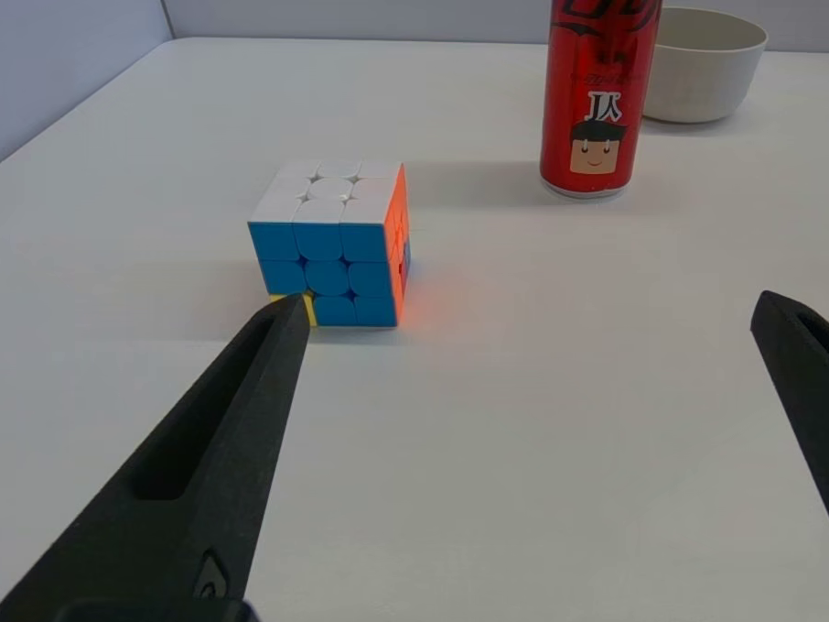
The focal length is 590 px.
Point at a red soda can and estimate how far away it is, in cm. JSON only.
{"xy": [600, 28], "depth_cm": 29.5}
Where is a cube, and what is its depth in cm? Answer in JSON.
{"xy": [328, 223], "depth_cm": 23.5}
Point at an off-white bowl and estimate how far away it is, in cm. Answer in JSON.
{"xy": [694, 33], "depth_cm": 47.6}
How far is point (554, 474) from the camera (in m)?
0.212
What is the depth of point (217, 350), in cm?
25.8
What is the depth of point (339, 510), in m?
0.201
